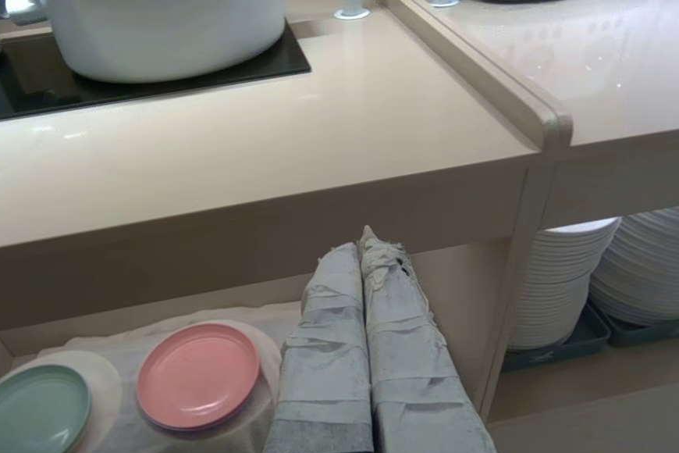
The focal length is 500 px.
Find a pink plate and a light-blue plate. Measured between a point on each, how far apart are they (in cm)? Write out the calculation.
Pink plate: at (197, 379), depth ≈ 79.9 cm
Light-blue plate: at (23, 426), depth ≈ 76.3 cm
Gap across the image ≈ 26.6 cm
Depth gap = 79.9 − 76.3 = 3.6 cm
Straight-line distance = √(gap across the image² + depth gap²) = √(26.6² + 3.6²) = 26.8 cm
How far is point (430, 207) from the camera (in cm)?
47.4
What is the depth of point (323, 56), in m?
0.668
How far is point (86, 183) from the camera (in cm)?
47.4
